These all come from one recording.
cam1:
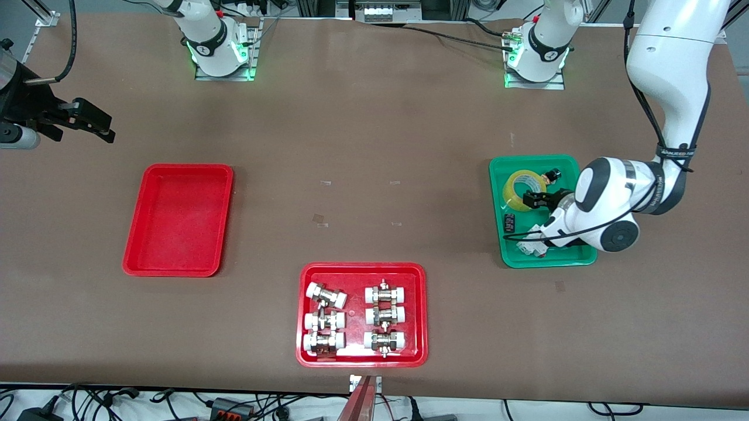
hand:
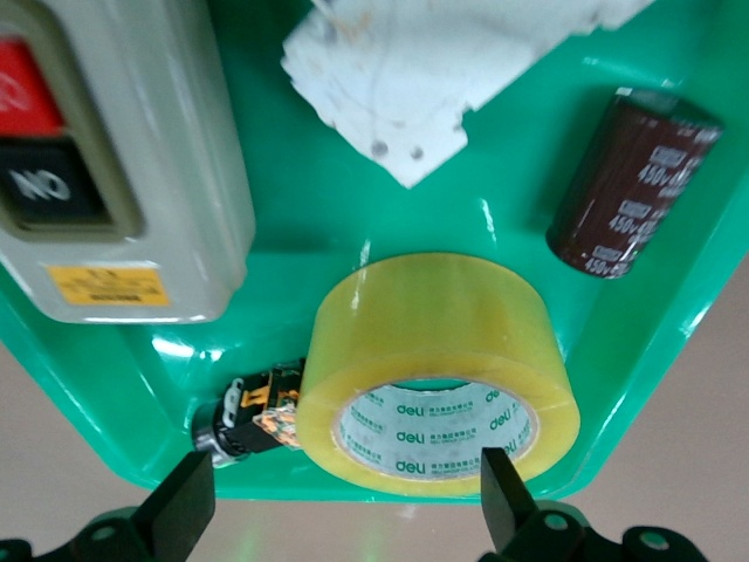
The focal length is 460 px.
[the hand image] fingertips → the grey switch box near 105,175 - 5 inches
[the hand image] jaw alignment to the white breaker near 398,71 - right: 1 inch, then up: 4 inches
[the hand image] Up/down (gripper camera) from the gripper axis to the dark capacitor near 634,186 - up
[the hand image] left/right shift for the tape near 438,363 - right: 1 inch
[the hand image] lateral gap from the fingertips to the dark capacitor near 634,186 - right: 3 inches
